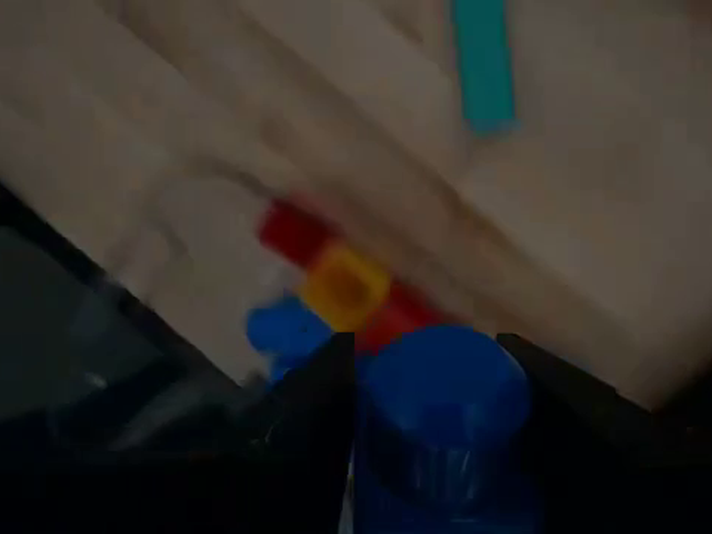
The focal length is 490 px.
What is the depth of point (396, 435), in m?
0.074
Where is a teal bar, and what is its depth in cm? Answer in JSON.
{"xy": [488, 94], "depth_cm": 23.6}
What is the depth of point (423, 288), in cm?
28.4
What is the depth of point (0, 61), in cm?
31.9
